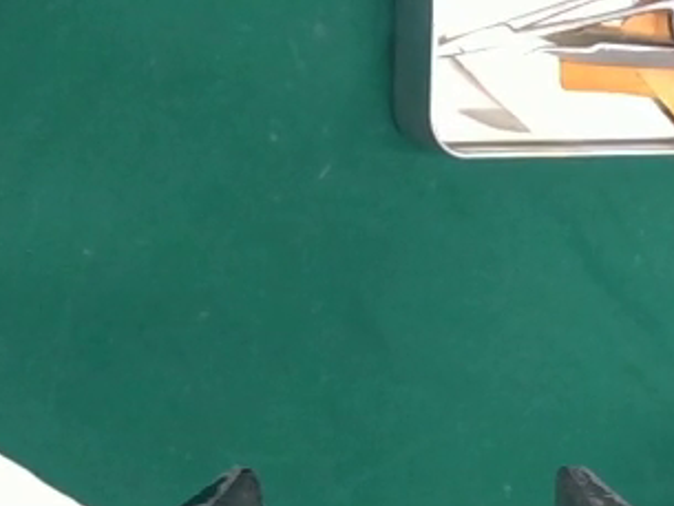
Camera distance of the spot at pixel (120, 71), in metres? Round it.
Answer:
0.26
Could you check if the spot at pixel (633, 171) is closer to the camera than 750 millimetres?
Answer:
yes
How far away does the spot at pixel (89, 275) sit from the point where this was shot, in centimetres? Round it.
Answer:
27
